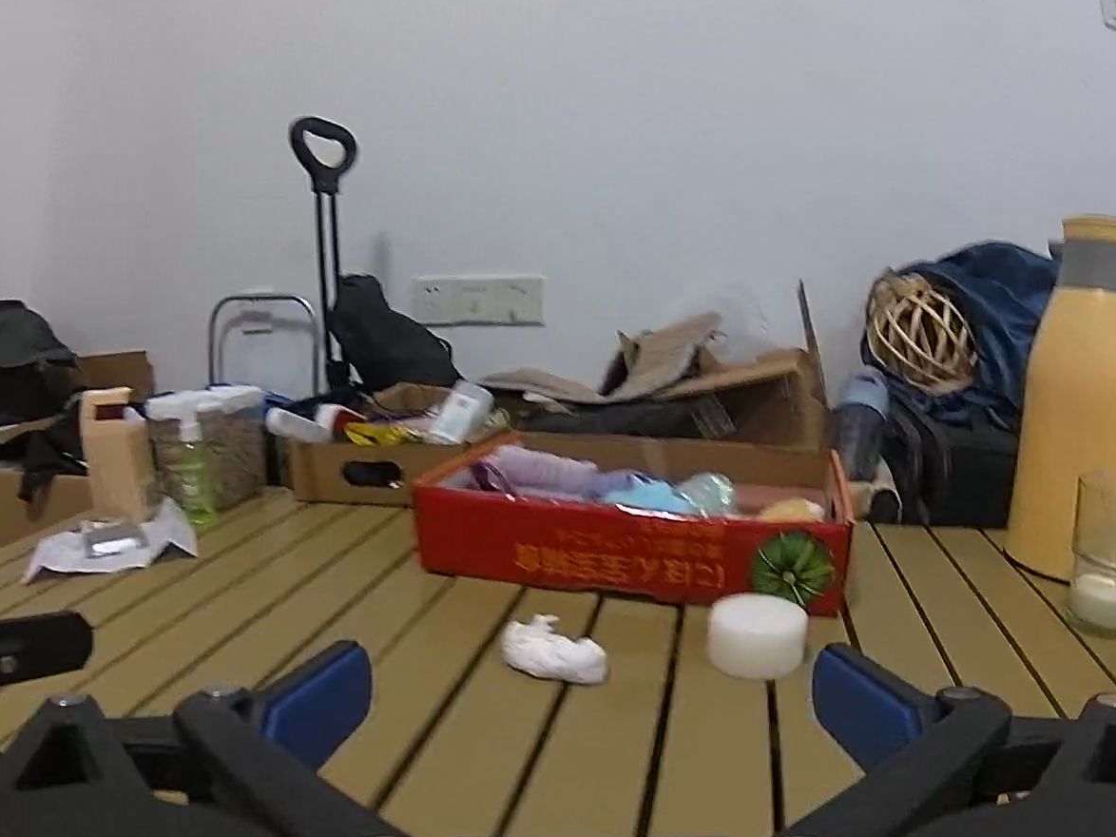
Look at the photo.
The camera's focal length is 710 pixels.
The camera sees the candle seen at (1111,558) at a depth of 0.40 meters.
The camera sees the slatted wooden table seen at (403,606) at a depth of 0.49 meters.
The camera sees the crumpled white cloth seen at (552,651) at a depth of 0.40 meters.
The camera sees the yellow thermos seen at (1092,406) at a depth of 0.46 meters.
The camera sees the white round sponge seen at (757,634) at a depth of 0.39 meters.
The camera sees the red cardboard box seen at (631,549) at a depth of 0.49 meters.
